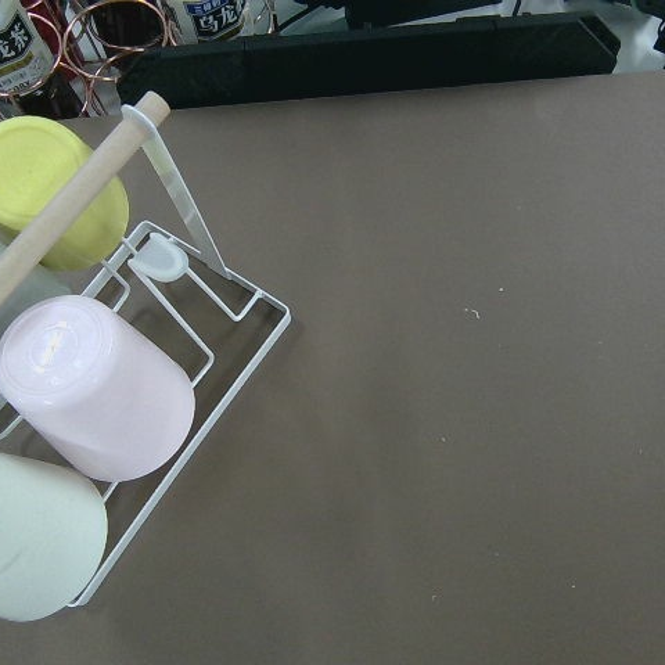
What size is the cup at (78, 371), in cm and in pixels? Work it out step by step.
Physical size ~ 10.0 cm
Edge pixels: (20, 316), (169, 457)
Size in the image = sqrt((169 - 20)**2 + (457 - 316)**2) = 205 px
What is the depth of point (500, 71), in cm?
50.1
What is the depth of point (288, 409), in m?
0.427
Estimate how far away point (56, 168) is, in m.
0.312
